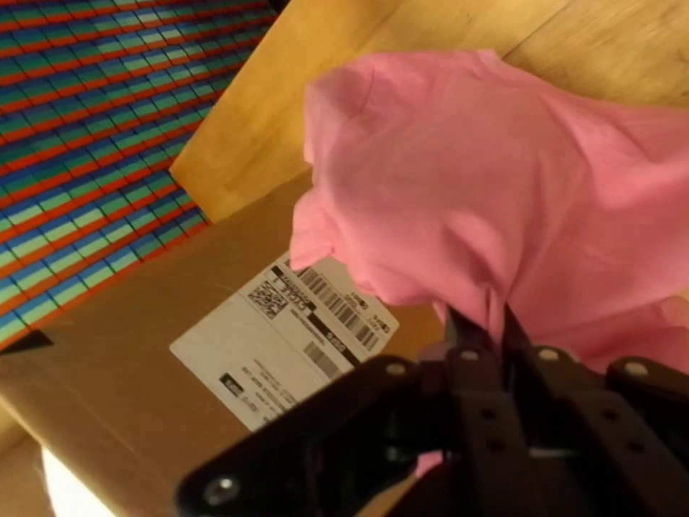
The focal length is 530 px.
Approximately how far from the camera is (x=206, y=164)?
0.586 meters

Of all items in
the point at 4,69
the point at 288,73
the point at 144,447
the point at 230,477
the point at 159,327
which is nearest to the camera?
the point at 230,477

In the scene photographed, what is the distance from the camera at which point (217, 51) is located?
1.105 m

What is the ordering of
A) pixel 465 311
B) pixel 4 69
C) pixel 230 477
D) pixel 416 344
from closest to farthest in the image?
1. pixel 230 477
2. pixel 465 311
3. pixel 416 344
4. pixel 4 69

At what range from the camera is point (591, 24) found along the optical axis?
1.065 ft

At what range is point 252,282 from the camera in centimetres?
36.4

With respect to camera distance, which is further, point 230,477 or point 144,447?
point 144,447

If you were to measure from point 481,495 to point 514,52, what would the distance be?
0.348 meters

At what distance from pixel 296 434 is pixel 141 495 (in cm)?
20.8

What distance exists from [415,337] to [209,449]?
18.5 cm

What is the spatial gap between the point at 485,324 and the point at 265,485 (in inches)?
3.11

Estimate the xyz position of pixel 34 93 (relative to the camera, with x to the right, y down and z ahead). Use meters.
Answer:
(-0.472, -0.253, 0.848)

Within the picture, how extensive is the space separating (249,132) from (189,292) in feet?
0.795

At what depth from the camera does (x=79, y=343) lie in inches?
11.31

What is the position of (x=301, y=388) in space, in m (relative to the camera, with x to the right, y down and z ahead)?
(-0.027, 0.083, 0.341)

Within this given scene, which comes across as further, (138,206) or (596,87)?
(138,206)

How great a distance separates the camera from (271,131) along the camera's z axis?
1.681ft

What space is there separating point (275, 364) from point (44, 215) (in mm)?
609

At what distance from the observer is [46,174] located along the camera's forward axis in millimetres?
815

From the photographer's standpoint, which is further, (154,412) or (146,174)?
(146,174)

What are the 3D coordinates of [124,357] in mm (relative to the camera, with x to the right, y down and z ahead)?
(-119, 54, 296)

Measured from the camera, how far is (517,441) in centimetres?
8.4

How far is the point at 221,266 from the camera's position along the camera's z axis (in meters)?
0.359
